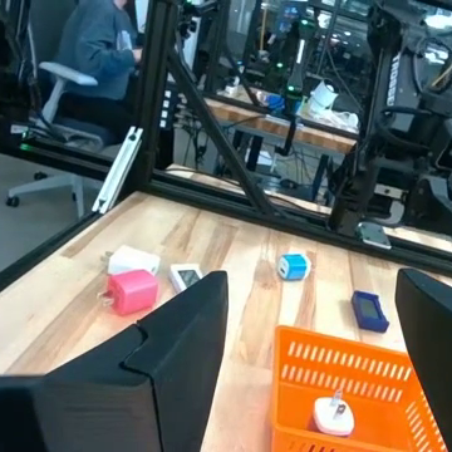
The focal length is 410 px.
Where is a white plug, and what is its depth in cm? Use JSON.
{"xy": [330, 416], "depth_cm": 31.9}
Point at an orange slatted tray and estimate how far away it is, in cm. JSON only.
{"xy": [354, 376], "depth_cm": 38.3}
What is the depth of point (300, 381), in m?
0.384
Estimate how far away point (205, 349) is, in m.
0.084
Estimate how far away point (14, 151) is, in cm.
70.3
